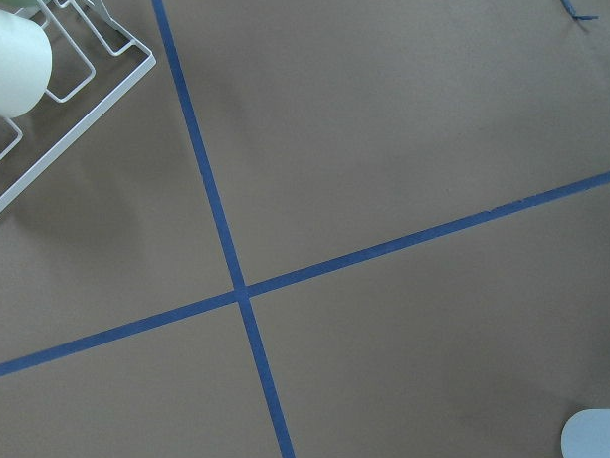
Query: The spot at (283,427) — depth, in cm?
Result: 37.6 centimeters.
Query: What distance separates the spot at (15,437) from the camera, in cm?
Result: It's about 36.8 centimeters away.
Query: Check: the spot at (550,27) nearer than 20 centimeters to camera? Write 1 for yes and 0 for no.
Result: 0
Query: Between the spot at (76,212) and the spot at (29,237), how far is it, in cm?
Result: Around 4.4 centimeters, point to point.
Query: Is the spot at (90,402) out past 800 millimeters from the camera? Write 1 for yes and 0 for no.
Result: 0
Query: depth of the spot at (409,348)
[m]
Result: 0.393 meters.
